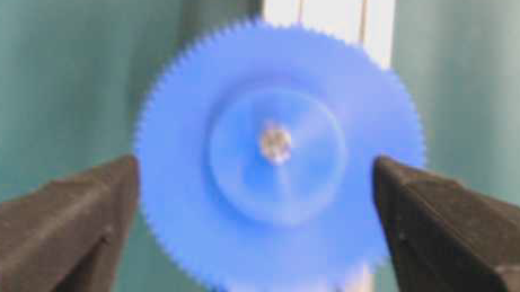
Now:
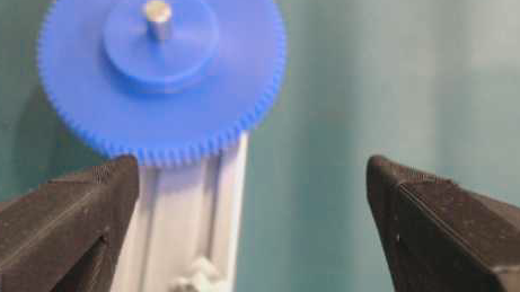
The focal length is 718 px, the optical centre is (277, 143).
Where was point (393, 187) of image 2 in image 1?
on the gripper
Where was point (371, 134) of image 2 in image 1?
hidden
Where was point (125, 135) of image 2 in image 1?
[230, 269]
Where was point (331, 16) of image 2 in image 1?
[461, 68]
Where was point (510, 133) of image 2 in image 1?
out of view
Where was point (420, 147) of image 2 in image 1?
out of view
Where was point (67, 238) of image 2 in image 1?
on the gripper
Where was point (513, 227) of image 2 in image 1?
on the gripper
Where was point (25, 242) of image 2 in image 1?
on the gripper
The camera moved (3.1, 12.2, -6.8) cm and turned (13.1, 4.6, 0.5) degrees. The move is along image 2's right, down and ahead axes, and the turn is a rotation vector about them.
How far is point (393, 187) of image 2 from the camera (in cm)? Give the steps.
Match in image 1: it moves with the camera, so can't triangulate
Depth ≈ 14.1 cm
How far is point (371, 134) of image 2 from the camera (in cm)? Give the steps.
Match in image 1: hidden, so can't triangulate
Depth ≈ 39.6 cm
